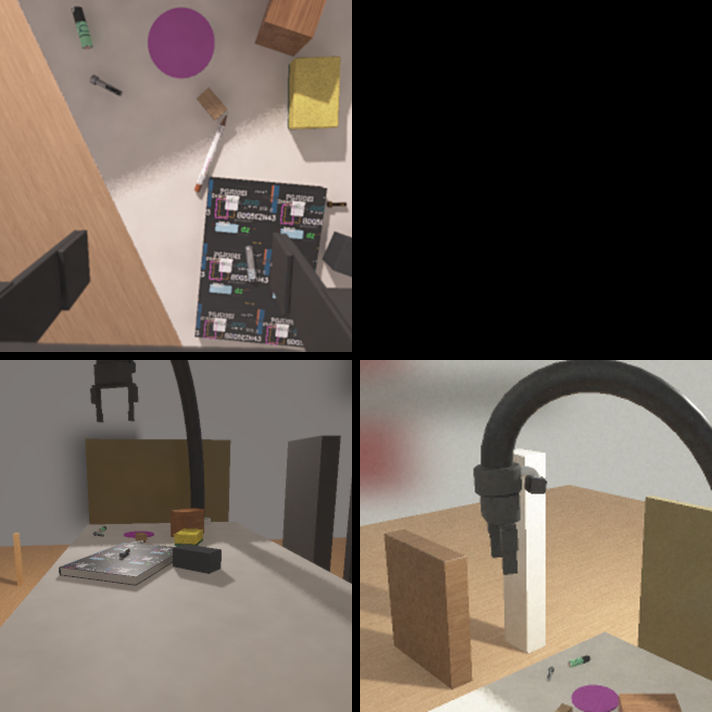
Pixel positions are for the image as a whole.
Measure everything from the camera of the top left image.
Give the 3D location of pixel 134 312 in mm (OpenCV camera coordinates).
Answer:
(-199, 666, 1465)

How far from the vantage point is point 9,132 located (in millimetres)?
1420

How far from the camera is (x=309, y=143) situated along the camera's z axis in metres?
0.392

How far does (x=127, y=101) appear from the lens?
1.353 ft

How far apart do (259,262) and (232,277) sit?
0.143 ft

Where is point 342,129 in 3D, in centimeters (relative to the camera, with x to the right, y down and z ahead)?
(22.7, -6.3, 38.5)

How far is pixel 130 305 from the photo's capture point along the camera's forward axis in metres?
1.463

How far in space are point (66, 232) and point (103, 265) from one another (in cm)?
24.0

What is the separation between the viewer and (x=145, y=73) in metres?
0.405

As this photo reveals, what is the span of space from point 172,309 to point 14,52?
4.549ft

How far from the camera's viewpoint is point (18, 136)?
4.650 feet

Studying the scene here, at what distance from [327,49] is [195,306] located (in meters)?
0.405

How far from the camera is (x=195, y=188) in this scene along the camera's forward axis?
0.410 m

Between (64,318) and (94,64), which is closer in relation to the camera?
(94,64)

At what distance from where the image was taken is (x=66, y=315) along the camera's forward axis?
1505 millimetres
